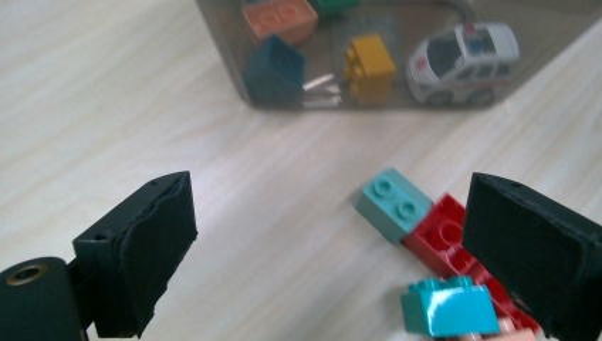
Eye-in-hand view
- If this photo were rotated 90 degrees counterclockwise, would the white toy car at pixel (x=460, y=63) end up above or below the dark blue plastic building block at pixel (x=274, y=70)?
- Above.
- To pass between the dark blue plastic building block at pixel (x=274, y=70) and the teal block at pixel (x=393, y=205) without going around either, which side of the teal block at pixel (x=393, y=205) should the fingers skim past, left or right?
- Left.
